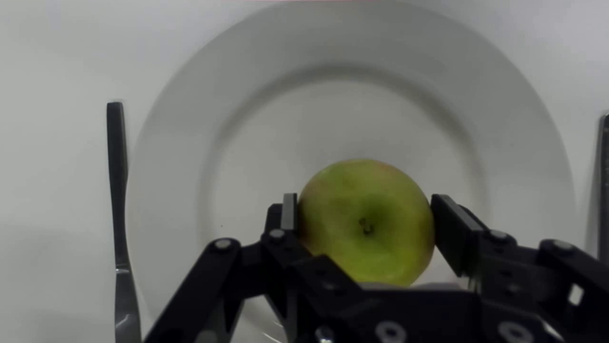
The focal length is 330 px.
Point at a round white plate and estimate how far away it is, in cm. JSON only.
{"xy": [330, 82], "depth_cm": 20.7}
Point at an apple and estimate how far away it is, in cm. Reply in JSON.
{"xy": [364, 210], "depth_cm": 14.6}
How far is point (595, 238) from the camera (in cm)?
20.1
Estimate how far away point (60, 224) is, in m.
0.223
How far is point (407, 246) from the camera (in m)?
0.143
